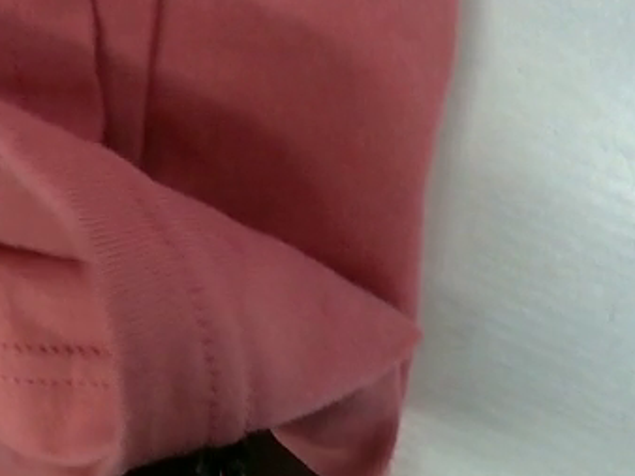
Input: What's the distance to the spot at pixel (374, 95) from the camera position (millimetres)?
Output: That's 112 millimetres.
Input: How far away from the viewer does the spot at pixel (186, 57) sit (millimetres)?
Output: Roughly 115 millimetres from the viewpoint.
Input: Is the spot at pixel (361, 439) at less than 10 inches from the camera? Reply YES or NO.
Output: YES
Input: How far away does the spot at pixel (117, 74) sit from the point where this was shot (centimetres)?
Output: It's 11.8 centimetres away.
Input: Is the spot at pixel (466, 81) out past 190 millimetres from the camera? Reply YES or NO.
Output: NO
